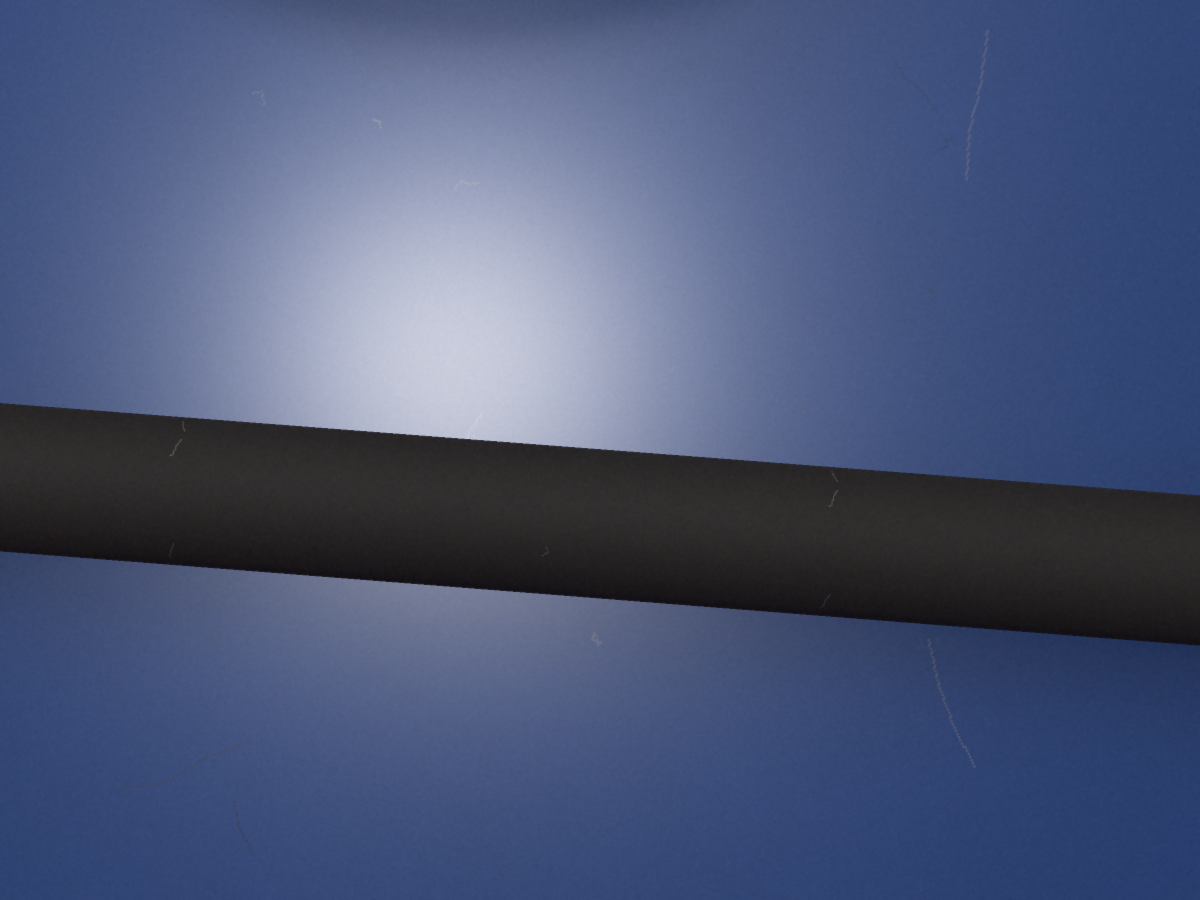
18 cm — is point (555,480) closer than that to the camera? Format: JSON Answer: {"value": false}
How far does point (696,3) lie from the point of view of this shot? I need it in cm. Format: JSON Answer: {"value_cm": 44.3}
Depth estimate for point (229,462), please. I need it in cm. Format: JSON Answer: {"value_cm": 41.2}
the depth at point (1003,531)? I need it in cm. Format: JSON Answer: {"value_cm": 40.8}
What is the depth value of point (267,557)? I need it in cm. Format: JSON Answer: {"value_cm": 41.5}
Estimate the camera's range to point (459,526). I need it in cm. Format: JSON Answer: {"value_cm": 41.0}
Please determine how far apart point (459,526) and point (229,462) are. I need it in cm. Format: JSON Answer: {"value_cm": 3.9}
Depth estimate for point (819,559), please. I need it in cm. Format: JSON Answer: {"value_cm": 40.8}
